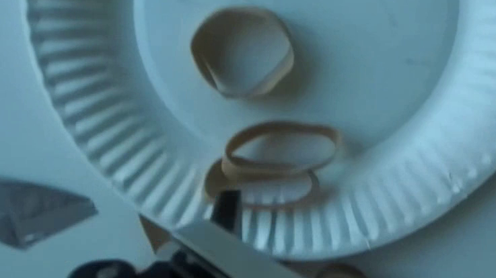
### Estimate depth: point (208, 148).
The distance between the lens and point (208, 148) is 0.236 m.

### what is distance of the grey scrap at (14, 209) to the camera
The range from the camera to the grey scrap at (14, 209) is 0.249 m.

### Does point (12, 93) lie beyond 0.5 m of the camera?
no

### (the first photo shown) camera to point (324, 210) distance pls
Point (324, 210) appears at a camera distance of 0.244 m.

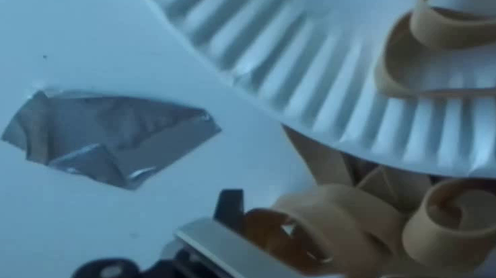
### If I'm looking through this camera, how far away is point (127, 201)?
By my estimate, point (127, 201) is 0.190 m from the camera.

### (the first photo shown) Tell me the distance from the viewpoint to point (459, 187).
Point (459, 187) lies at roughly 0.236 m from the camera.

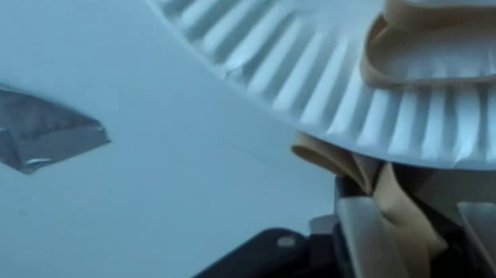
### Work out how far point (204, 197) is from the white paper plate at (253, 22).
The estimated distance from the white paper plate at (253, 22) to point (204, 197) is 0.076 m.

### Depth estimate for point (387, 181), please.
Point (387, 181) sits 0.140 m from the camera.

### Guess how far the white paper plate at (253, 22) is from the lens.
From where the picture was taken, the white paper plate at (253, 22) is about 0.152 m away.

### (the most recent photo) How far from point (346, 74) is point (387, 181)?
As the crow flies, point (387, 181) to point (346, 74) is 0.035 m.

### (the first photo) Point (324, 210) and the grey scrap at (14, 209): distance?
The distance separating point (324, 210) and the grey scrap at (14, 209) is roughly 0.151 m.

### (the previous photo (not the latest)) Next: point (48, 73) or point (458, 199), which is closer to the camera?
Of the two, point (48, 73) and point (458, 199), the one nearest the camera is point (458, 199).

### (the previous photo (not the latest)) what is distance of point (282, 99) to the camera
Looking through the camera, point (282, 99) is about 0.146 m away.

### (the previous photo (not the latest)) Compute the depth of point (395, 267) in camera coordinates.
Along the camera's viewing axis, point (395, 267) is 0.156 m out.

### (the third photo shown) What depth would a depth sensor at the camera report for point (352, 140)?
The range from the camera to point (352, 140) is 0.144 m.

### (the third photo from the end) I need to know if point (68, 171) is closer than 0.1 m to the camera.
no

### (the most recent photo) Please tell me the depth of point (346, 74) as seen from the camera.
Seen from the camera, point (346, 74) lies at a depth of 0.151 m.

